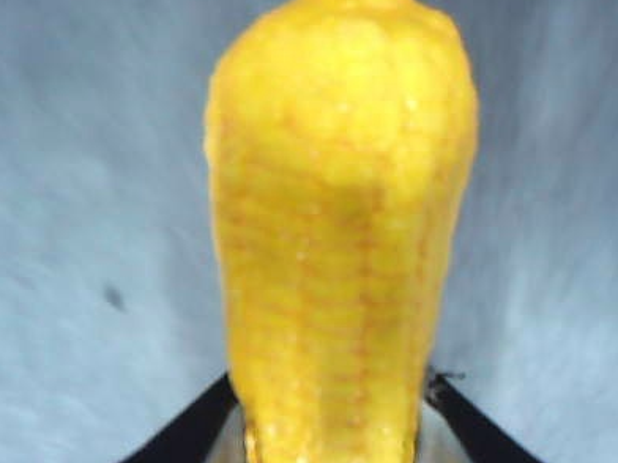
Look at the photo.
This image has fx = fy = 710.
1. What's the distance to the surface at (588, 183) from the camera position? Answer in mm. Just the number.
160
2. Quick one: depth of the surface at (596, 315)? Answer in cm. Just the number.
16.8
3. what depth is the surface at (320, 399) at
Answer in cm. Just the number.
10.8
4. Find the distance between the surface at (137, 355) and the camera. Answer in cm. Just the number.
19.4
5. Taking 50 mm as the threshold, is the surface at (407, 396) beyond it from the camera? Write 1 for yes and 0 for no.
1
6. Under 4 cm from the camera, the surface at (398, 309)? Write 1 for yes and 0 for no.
0
